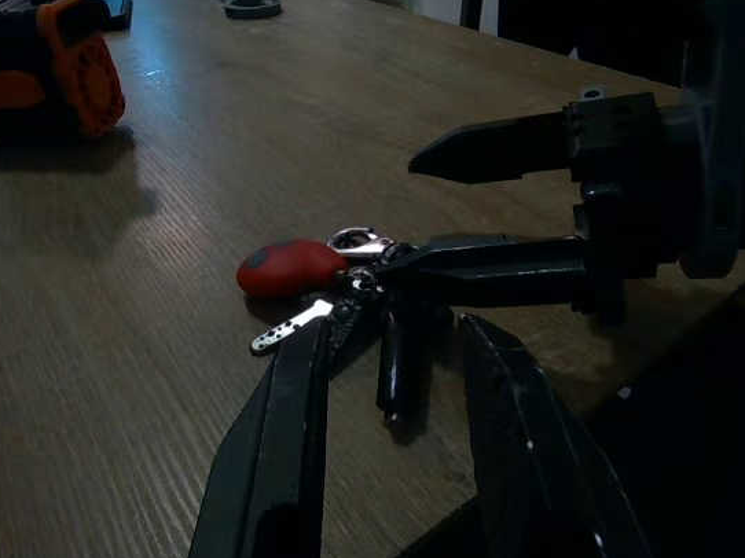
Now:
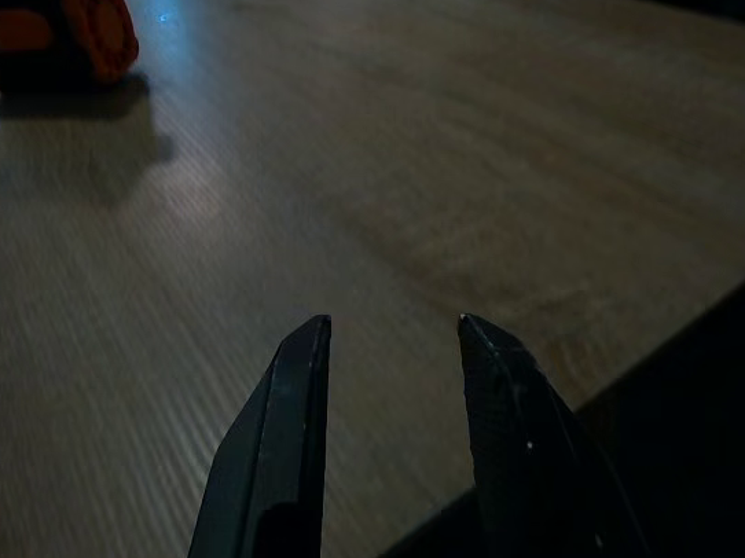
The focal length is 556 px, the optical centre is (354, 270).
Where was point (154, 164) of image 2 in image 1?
[137, 217]
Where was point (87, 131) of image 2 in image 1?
[73, 184]
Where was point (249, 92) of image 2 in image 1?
[230, 148]
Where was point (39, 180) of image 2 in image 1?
[25, 232]
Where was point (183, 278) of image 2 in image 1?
[163, 330]
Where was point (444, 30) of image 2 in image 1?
[415, 91]
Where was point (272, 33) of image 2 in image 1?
[253, 90]
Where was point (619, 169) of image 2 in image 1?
[572, 227]
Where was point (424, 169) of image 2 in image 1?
[392, 225]
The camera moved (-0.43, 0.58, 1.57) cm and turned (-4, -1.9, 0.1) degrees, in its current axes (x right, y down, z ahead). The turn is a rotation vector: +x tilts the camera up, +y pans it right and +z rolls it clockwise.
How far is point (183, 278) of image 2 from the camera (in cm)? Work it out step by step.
In image 1: (163, 330)
Lens distortion: small
Corrected for the turn = (163, 330) rotated by (4, 1.9, -0.1) degrees = (184, 291)
Shift in y = 291 - 278 = 13 px
Pixels from centre = 291 - 270 = 21 px
Depth = (focal length * move down - pixels from centre * move ahead) / shift = (556 * 0.58 - 21 * 1.57) / 13 = (322.48 - 32.97) / 13 = 289.51 / 13 = 22.3 cm
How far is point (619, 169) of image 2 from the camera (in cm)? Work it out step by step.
In image 1: (572, 227)
Lens distortion: small
Corrected for the turn = (572, 227) rotated by (4, 1.9, -0.1) degrees = (595, 186)
Shift in x = 595 - 619 = -24 px
Pixels from centre = 595 - 354 = 241 px
Depth = (focal length * move right - pixels from centre * move ahead) / shift = (556 * (-0.43) - 241 * 1.57) / (-24) = (-239.08 - 378.37) / (-24) = -617.45 / (-24) = 25.7 cm
